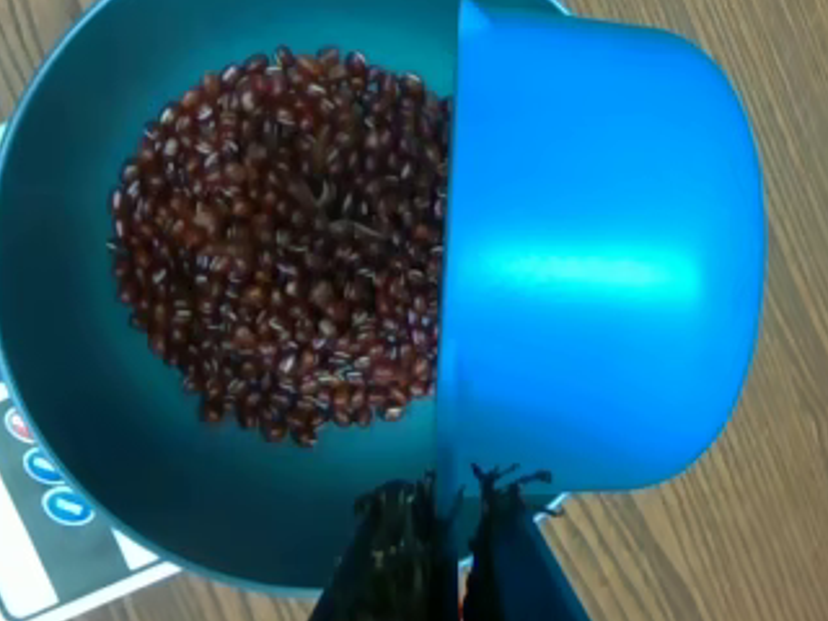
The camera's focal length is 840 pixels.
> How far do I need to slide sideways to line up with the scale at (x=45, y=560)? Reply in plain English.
Around 136mm to the left.
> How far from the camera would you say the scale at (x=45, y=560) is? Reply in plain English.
263mm or so.
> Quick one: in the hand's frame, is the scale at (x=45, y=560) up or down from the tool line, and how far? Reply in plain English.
The gripper should go 135mm down.
